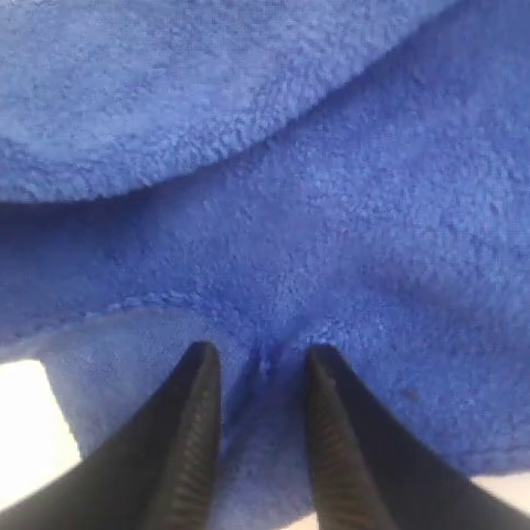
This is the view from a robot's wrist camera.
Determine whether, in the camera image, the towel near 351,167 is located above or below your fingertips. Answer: Above.
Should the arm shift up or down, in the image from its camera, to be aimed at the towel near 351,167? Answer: up
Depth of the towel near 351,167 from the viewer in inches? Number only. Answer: 4
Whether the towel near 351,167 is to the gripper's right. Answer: Yes.
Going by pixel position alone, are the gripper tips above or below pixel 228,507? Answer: Above.
